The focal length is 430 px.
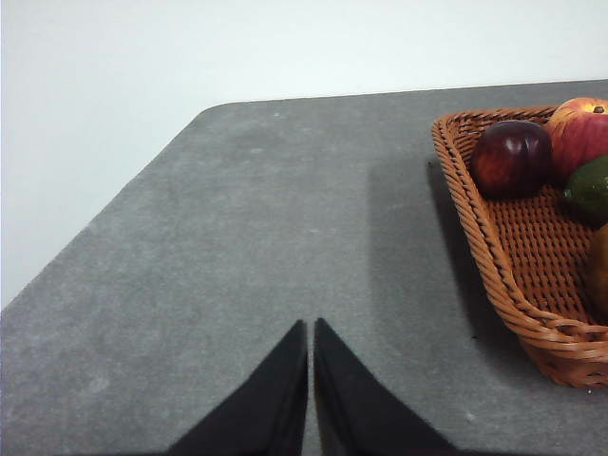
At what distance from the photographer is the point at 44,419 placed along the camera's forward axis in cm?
24.3

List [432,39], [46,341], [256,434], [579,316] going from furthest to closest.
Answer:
[432,39] → [46,341] → [579,316] → [256,434]

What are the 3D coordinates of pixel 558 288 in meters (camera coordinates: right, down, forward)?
(0.158, 0.038, 0.279)

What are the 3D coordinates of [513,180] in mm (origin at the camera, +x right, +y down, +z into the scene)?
(161, -38, 346)

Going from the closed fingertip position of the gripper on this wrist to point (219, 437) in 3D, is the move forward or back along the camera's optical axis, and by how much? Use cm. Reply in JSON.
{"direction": "back", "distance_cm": 5.3}

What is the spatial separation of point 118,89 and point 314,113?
0.347 metres

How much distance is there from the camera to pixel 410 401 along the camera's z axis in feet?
0.756

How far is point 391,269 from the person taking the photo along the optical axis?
0.326 metres

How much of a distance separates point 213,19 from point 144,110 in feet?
0.650

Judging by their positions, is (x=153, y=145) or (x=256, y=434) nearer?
(x=256, y=434)

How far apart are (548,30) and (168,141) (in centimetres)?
63.7

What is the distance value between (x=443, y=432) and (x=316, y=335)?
14.4 cm

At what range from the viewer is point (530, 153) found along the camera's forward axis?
0.339 metres

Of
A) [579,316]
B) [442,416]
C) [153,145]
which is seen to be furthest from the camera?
[153,145]

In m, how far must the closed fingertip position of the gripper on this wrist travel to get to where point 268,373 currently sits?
0.034

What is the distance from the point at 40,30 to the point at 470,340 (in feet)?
2.614

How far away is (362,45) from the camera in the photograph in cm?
67.2

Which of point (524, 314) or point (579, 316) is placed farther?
point (579, 316)

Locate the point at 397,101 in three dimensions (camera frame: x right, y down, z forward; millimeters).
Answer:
(135, -200, 677)

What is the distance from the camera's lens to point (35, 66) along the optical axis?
729 mm

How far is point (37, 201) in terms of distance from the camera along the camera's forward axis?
0.835m

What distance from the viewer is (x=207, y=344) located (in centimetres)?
27.9

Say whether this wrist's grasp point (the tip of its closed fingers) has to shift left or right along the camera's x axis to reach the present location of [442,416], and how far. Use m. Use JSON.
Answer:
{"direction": "right", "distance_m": 0.066}

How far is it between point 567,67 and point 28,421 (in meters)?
0.789

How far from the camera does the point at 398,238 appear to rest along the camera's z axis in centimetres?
35.7

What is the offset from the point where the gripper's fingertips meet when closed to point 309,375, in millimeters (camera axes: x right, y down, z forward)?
(-2, 56, 127)
